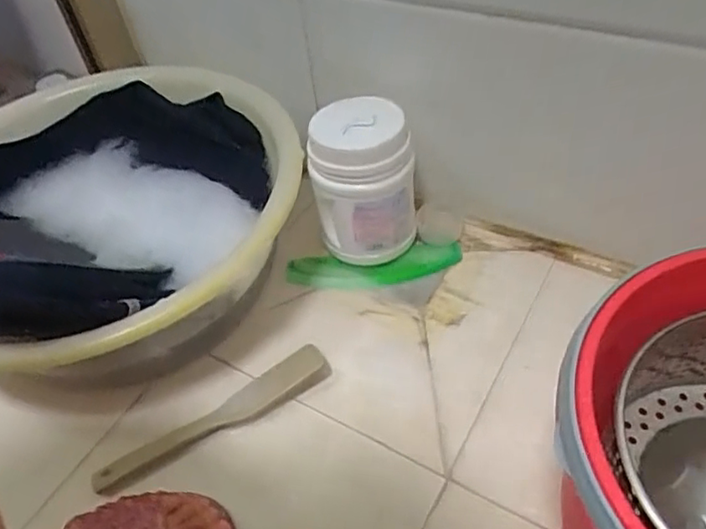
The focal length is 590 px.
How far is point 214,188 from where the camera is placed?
25.51 inches

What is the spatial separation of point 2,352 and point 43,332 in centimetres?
3.5

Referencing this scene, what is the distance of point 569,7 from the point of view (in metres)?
0.442

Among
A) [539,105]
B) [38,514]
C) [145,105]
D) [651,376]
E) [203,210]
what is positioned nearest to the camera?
[651,376]

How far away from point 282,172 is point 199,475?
1.039ft

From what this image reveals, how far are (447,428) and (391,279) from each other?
0.193m

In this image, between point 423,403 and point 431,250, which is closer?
point 423,403

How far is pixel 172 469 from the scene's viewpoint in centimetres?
53.3

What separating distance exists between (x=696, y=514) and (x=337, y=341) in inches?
13.81

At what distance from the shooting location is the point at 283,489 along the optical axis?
528 millimetres

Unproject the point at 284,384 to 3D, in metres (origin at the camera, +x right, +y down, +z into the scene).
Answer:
(-0.066, 0.115, 0.569)

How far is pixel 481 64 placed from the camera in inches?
21.79

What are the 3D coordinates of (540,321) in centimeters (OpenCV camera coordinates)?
(18.5, 5.7, 58.5)

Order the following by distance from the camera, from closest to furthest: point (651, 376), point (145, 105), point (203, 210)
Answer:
point (651, 376) < point (203, 210) < point (145, 105)

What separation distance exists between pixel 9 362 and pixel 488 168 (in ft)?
1.745

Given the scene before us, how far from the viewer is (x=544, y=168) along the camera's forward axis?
692mm

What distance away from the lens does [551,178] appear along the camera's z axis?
0.704 m

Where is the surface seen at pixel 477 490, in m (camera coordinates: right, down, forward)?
(0.105, 0.191, 0.500)

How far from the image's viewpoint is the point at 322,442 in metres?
0.544

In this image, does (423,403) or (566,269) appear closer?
(423,403)

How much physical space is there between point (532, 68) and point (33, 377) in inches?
22.66

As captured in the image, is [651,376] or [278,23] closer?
[651,376]

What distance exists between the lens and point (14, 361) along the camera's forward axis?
1.572ft
